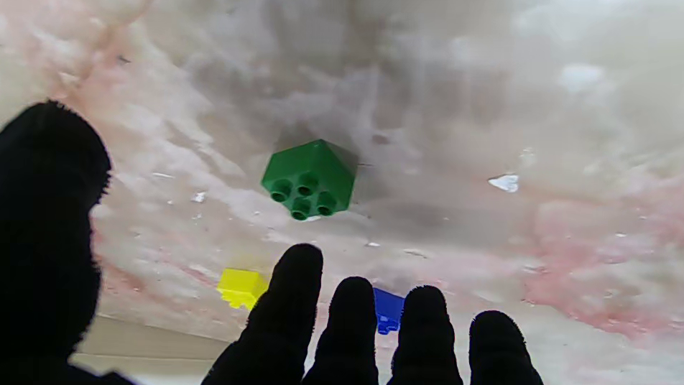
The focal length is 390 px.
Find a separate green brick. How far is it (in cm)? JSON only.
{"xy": [307, 182], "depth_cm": 17.5}
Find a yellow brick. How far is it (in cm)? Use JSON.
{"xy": [243, 284], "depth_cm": 32.5}
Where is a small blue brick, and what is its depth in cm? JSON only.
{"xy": [390, 304], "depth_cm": 30.0}
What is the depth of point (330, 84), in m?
0.155
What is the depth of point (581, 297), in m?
0.245
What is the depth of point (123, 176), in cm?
24.4
